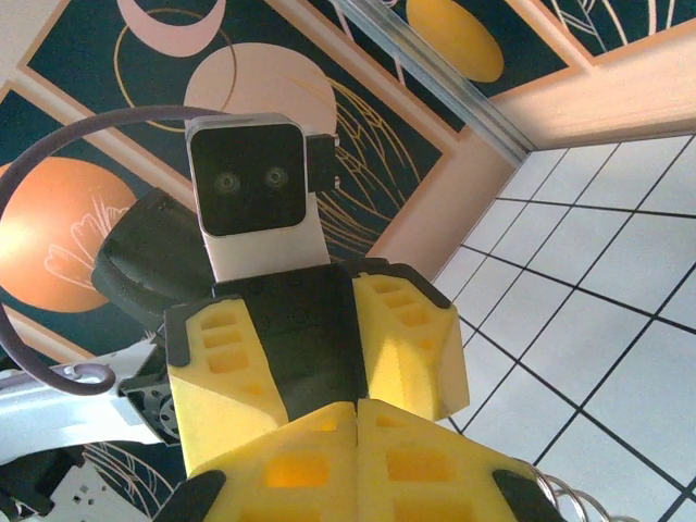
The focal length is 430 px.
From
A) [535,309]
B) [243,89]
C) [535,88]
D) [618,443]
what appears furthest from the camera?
[243,89]

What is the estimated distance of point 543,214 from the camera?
589 millimetres

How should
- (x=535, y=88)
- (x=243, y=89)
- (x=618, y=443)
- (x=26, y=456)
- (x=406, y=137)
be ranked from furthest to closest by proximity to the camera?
(x=406, y=137) > (x=243, y=89) > (x=535, y=88) > (x=26, y=456) > (x=618, y=443)

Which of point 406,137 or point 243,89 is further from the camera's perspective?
point 406,137

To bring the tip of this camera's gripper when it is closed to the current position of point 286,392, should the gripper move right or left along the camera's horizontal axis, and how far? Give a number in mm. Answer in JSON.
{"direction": "left", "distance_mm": 27}

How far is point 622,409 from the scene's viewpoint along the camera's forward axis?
33.4cm

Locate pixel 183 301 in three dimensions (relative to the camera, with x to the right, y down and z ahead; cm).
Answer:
(-8.8, 1.9, 22.9)

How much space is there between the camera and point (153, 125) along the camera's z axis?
69.3 cm

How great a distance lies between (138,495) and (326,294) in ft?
2.76

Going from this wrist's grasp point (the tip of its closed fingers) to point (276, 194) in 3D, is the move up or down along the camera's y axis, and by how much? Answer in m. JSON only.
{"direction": "up", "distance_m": 0.063}

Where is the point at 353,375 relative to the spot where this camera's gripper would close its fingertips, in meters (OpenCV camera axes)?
(0.001, 0.012, 0.090)

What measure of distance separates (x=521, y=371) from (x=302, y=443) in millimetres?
429

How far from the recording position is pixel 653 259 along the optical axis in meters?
0.39

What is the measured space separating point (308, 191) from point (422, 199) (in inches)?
24.89

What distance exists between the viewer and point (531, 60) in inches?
22.06

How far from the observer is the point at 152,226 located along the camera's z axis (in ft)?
0.74

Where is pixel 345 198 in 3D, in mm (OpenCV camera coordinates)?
(-4, -119, 764)

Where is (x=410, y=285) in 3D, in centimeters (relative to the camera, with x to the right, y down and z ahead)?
(2.3, 0.7, 15.8)

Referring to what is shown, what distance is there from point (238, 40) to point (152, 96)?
0.16 m

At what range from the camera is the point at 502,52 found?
1.927 ft

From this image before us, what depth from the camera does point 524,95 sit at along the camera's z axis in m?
0.64

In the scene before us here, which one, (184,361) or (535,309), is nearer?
(184,361)

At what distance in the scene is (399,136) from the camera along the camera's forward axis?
756 millimetres

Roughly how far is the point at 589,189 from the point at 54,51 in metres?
0.79

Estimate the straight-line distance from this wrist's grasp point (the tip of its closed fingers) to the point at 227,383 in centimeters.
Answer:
3.5

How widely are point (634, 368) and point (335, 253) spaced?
0.51 meters

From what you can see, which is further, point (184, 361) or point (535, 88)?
point (535, 88)
